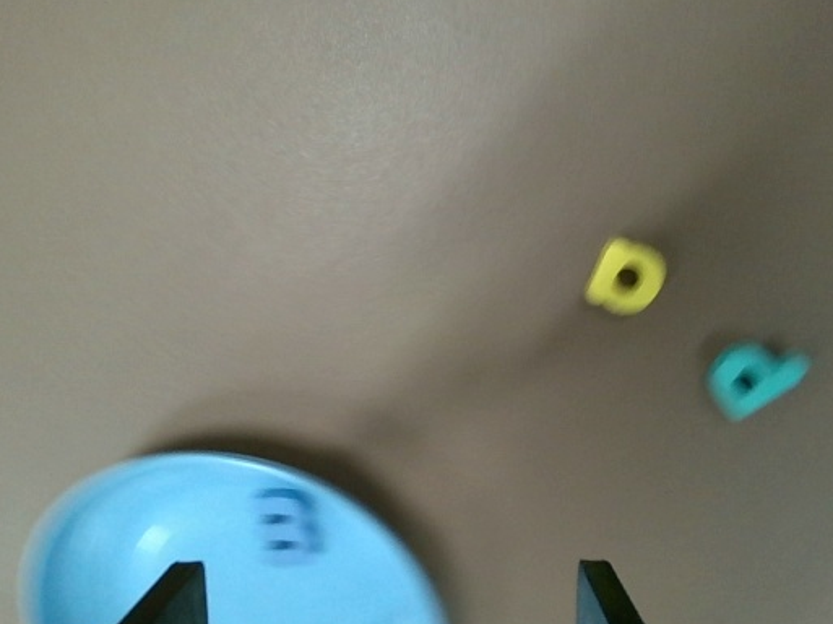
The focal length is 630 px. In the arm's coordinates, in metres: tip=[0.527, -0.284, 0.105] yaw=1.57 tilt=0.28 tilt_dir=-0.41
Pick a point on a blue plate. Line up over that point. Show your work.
Blue plate: at (325, 615)
Going straight down, the gripper lands at: (438, 396)
Offset right in the picture ≈ -0.055 m
Offset up in the picture ≈ -0.111 m
Picture right, in the arm's axes = (cos(yaw), sin(yaw)) = (cos(1.57), sin(1.57)) = (0.001, 1.000)
Picture up, in the arm's axes = (-sin(yaw), cos(yaw)) = (-1.000, 0.001)
Move = offset right · picture right + offset up · picture up = -0.055 · (0.001, 1.000) + (-0.111) · (-1.000, 0.001) = (0.111, -0.055) m
Goal = tip + move = (0.527, -0.284) + (0.111, -0.055) = (0.638, -0.339) m
Length of the move = √(0.111² + (-0.055)²) = 0.124 m
Already lined up (within 0.02 m)? 0.124 ≥ 0.02, so no
